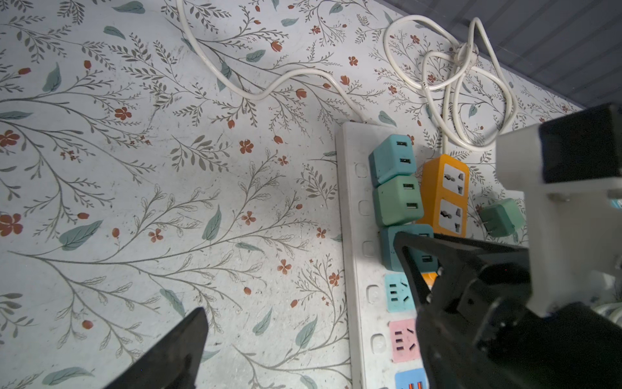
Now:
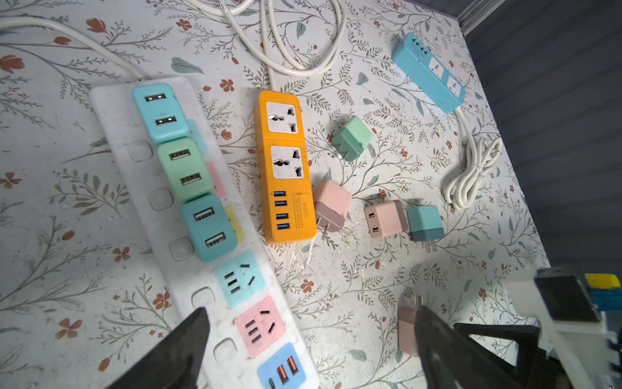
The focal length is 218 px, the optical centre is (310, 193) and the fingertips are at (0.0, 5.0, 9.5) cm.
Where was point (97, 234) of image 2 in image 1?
[312, 213]
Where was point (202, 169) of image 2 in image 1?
[419, 201]
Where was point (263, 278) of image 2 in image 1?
[413, 302]
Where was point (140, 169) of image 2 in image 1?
[358, 182]
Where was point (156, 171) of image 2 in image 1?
[366, 188]
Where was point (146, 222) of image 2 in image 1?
[353, 220]
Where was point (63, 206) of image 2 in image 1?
[301, 187]
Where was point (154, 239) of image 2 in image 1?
[354, 234]
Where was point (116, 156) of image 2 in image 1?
[347, 169]
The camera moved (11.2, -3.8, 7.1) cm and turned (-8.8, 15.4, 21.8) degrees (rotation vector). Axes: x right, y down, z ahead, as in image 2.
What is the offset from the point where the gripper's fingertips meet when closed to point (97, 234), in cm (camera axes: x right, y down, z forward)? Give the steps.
In image 1: (312, 213)
Lens distortion: small
Without the rotation = (312, 213) rotated by (8.8, -15.4, -21.8) degrees = (255, 189)
Disparity in x = 255 - 97 = 158 px
Pixels from centre = 255 - 310 = -55 px
Depth = (focal length * move right - pixels from centre * move ahead) / disparity = (218 * 11.2 - (-55) * 7.1) / 158 = (2441.6 - (-390.5)) / 158 = 2832.1 / 158 = 17.9 cm
Right of the camera ≈ -17.6 cm
Down from the camera ≈ 3.1 cm
From the fingertips = (right, down, depth) - fingertips = (-17.6, 3.1, 17.9) - (0.0, 5.0, 9.5) = (-17.6, -1.9, 8.4) cm
Between the fingers? no
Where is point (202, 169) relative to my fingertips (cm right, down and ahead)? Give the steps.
In image 1: (419, 201)
Lens distortion: small
Without the rotation = (419, 201) rotated by (8.8, -15.4, -21.8) degrees = (345, 141)
Disparity in x = 345 - 202 = 143 px
Pixels from centre = 345 - 310 = 35 px
Depth = (focal length * move right - pixels from centre * move ahead) / disparity = (218 * 11.2 - 35 * 7.1) / 143 = (2441.6 - 248.5) / 143 = 2193.1 / 143 = 15.3 cm
Right of the camera = (x - centre x) * depth / focal length = (202 - 310) * 15.3 / 218 = -7.6 cm
Down from the camera = (y - centre y) * depth / focal length = (169 - 193) * 15.3 / 218 = -1.7 cm
From the fingertips = (right, down, depth) - fingertips = (-7.6, -1.7, 15.3) - (0.0, 5.0, 9.5) = (-7.6, -6.7, 5.8) cm
Between the fingers? no
